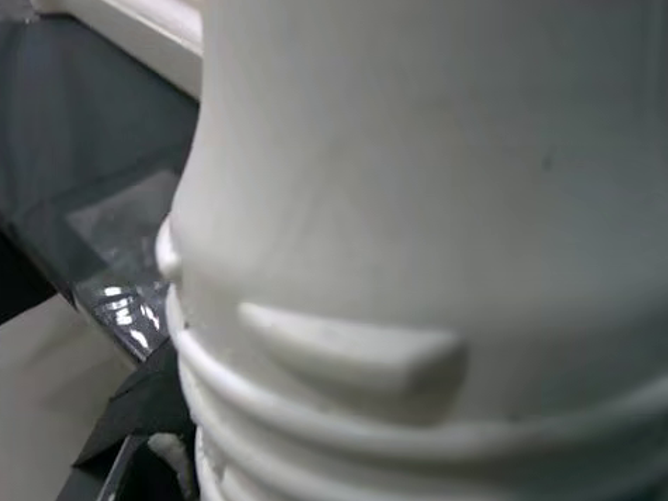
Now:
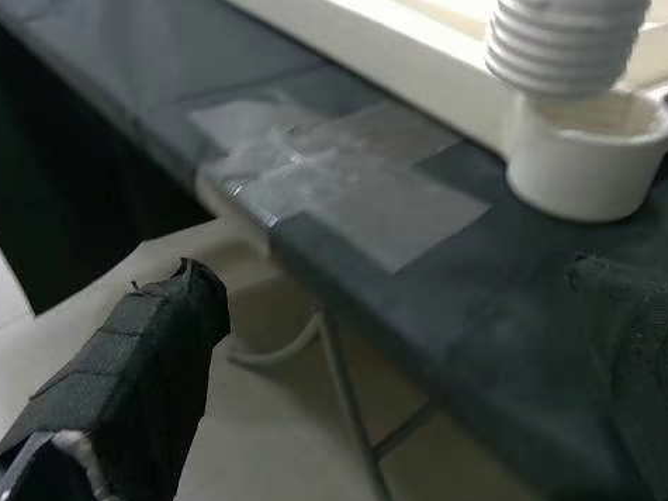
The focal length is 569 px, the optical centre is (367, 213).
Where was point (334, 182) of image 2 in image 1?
hidden
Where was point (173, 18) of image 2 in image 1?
[63, 80]
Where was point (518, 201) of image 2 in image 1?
hidden
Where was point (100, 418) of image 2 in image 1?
on the gripper
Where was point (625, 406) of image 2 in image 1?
on the gripper
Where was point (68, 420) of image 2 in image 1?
on the gripper
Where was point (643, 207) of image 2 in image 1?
hidden
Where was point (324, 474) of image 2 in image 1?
hidden
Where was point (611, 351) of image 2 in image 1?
on the gripper
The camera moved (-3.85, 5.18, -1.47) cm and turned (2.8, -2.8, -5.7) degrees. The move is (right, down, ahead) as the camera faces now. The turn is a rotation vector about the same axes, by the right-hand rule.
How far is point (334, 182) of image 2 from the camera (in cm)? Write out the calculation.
Same point in image 1: hidden, so can't triangulate
Depth by eye ≈ 24.2 cm
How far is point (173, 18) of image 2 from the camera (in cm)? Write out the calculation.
Same point in image 1: (63, 80)
Lens distortion: small
Corrected for the turn = (63, 80) rotated by (-2.8, 2.8, 5.7) degrees = (114, 85)
Disparity in y = 85 - 18 = 67 px
Pixels from centre = 85 - 213 = -128 px
Depth = (focal length × move down - pixels from centre × move ahead) / disparity = (569 × 5.18 - (-128) × (-1.47)) / 67 = (2947.42 - 188.16) / 67 = 2759.26 / 67 = 41.2 cm
